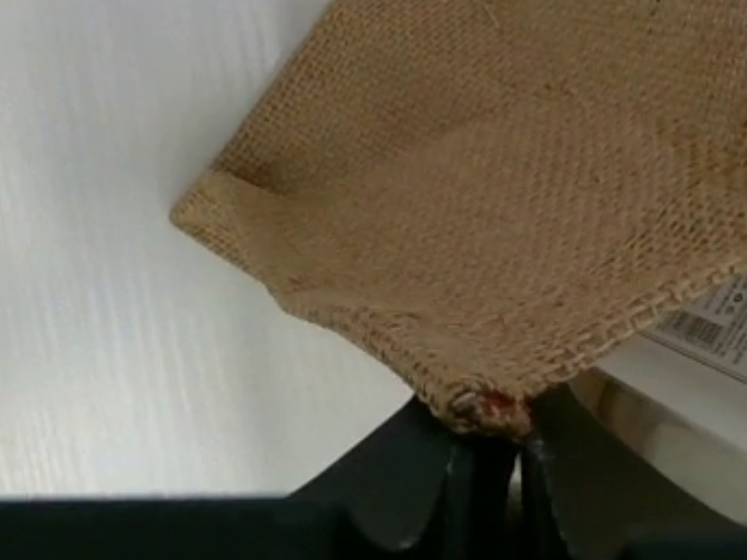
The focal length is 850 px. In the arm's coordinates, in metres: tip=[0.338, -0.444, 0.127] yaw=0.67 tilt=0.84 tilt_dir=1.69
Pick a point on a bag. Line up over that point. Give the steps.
Bag: at (604, 81)
Spot straight below the gripper: (314, 258)
Offset right in the picture ≈ 0.031 m
Offset up in the picture ≈ 0.047 m
Picture right, in the arm's axes = (cos(yaw), sin(yaw)) = (cos(0.67), sin(0.67)) = (0.784, 0.621)
Picture up, in the arm's axes = (-sin(yaw), cos(yaw)) = (-0.621, 0.784)
Move = offset right · picture right + offset up · picture up = 0.031 · (0.784, 0.621) + 0.047 · (-0.621, 0.784) = (-0.005, 0.056) m
New position = tip + move = (0.338, -0.444) + (-0.005, 0.056) = (0.333, -0.388) m
Length of the move = √((-0.005)² + 0.056²) = 0.056 m
Lined up before moving (within 0.02 m)? 0.056 ≥ 0.02, so no
